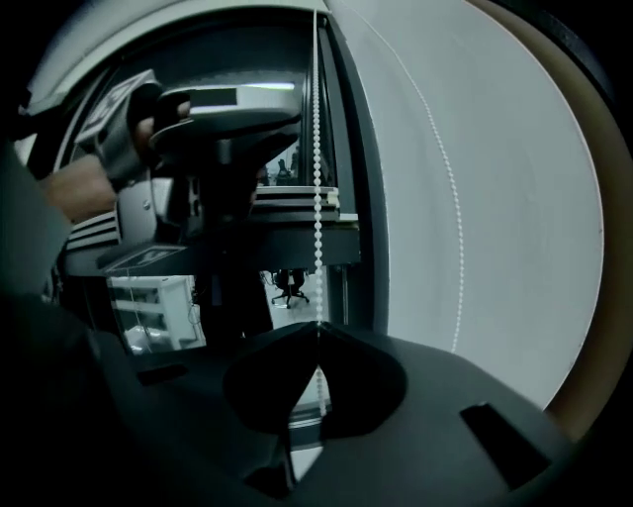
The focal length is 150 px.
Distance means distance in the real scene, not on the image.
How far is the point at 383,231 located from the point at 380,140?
0.159 metres

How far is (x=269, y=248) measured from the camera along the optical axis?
229 mm

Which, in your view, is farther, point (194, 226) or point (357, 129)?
point (357, 129)

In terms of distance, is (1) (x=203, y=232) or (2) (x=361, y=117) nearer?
(1) (x=203, y=232)

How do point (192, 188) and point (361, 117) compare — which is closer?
point (192, 188)

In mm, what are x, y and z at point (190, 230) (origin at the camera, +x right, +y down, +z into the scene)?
(-106, -17, 102)

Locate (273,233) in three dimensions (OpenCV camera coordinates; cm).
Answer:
(-6.9, -2.7, 22.9)

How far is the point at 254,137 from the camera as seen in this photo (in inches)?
3.73

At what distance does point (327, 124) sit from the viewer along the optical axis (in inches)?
9.55

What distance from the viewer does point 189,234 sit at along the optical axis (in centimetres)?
10.3

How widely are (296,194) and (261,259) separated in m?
0.118

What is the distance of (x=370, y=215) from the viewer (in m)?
0.226

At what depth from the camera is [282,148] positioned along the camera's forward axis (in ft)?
0.387

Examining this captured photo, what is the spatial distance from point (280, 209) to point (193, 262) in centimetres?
16.9

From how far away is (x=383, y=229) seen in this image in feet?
0.736

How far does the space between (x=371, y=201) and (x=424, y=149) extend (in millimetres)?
106

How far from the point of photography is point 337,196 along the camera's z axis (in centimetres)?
23.9

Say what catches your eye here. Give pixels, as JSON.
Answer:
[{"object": "white beaded pull chain", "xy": [317, 197]}]
